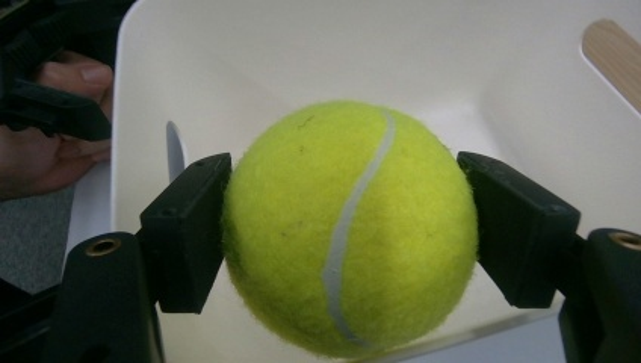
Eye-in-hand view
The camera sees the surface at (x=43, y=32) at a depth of 19.4 centimeters.
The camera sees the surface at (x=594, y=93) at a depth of 20.4 centimeters.
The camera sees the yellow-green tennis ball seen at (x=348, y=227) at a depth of 6.8 centimeters.
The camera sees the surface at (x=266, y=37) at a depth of 20.0 centimeters.
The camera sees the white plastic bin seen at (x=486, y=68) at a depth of 26.2 centimeters.
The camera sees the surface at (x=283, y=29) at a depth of 19.9 centimeters.
